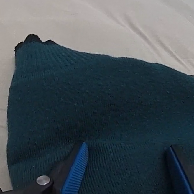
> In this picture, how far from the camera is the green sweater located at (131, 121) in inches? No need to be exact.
Looks like 5 inches.
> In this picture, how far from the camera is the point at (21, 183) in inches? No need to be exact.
Looks like 4 inches.
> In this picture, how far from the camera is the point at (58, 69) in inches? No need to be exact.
Looks like 5 inches.
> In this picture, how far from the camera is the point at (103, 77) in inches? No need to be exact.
Looks like 5 inches.
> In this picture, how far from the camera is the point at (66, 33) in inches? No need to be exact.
Looks like 8 inches.
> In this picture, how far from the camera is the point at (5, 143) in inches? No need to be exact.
Looks like 5 inches.
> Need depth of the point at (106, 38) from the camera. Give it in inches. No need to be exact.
About 8 inches from the camera.
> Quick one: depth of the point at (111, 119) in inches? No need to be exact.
I'd say 5 inches.
